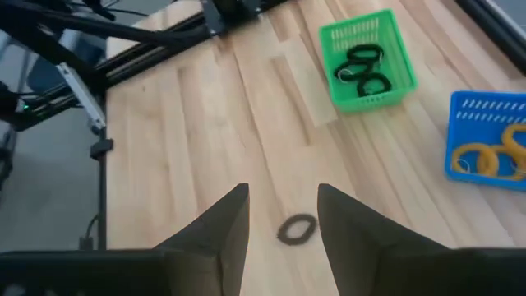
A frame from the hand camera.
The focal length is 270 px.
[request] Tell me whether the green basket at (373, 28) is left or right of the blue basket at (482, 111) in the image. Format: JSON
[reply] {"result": "left"}
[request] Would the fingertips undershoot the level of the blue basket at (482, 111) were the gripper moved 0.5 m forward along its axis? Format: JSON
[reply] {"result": false}
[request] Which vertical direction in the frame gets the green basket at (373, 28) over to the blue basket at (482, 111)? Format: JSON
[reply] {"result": "down"}
